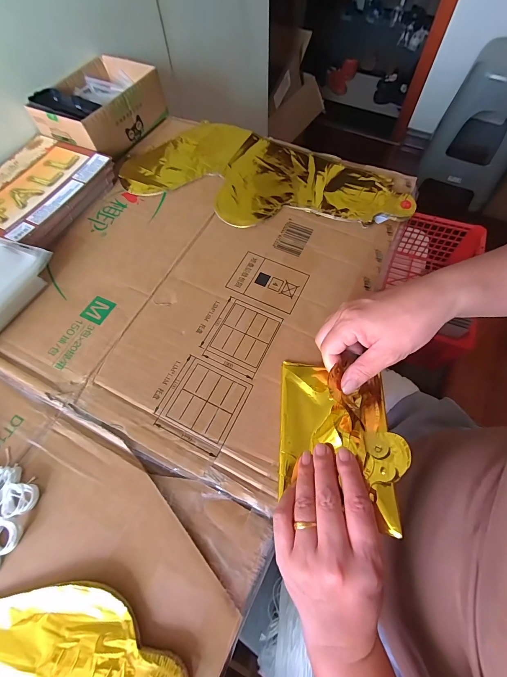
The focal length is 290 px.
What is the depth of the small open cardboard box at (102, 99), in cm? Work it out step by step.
Edge pixels: (42, 135), (155, 68)
True span ≈ 22.2 cm
Apparent span = √((155 − 42)² + (135 − 68)²) = 131 px
Depth = focal length × true span ÷ apparent span = 290 × 22.2 ÷ 131 = 49.1 cm
